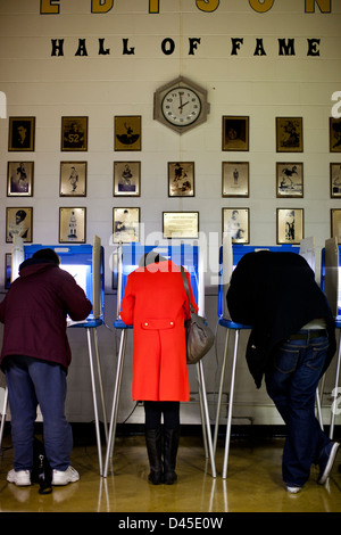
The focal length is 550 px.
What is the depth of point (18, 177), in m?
4.652
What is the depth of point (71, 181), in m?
4.637
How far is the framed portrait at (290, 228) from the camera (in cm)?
459.4
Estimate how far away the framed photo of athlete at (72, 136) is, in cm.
467.2
